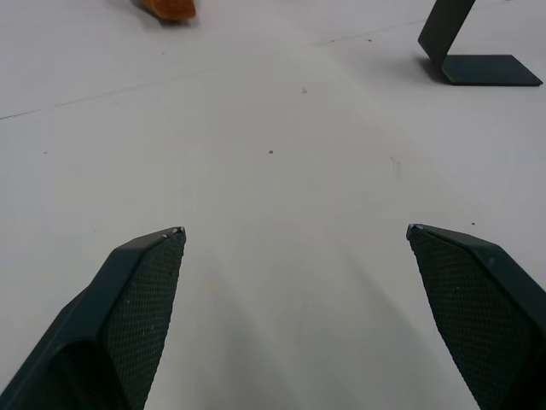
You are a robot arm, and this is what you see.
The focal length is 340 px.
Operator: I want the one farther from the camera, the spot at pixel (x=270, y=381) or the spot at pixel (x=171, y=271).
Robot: The spot at pixel (x=270, y=381).
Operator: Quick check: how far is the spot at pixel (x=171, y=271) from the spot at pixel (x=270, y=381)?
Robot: 75 mm.
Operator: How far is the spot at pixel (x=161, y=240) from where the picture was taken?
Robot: 85 mm.
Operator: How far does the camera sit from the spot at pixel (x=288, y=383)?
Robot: 136 mm.
